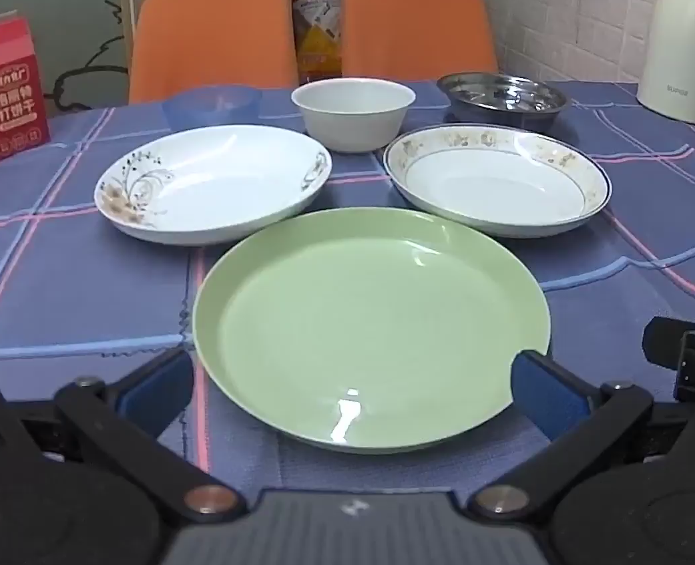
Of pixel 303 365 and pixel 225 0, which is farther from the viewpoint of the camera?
pixel 225 0

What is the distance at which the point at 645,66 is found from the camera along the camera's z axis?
0.58 m

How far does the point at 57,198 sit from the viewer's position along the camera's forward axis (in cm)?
38.4

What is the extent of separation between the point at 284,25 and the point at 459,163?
0.70 metres

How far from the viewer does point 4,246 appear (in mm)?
324

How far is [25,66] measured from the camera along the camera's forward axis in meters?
0.43

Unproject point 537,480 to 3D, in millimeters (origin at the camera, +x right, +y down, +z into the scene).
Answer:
(28, 30, 67)

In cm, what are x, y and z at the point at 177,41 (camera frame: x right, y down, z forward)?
(-36.2, -49.6, 91.3)

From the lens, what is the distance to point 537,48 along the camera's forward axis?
42.64 inches

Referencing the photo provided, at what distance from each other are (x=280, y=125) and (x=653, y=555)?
510 millimetres

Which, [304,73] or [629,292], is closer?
[629,292]

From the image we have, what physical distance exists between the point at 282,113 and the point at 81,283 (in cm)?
32.4

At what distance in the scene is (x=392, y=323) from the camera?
26.5 cm

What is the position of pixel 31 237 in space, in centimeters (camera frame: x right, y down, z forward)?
(-24.9, -2.9, 33.4)

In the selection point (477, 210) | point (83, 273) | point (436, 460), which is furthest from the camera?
point (477, 210)

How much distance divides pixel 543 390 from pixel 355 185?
30.2cm

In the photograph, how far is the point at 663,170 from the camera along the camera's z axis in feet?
1.39

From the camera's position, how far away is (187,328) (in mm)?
263

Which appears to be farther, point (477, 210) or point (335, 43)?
point (335, 43)

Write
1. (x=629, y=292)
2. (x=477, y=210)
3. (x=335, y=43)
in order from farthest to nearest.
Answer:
(x=335, y=43) → (x=477, y=210) → (x=629, y=292)

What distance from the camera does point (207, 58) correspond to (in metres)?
0.93

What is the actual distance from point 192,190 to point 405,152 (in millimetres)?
176

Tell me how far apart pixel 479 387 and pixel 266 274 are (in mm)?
142
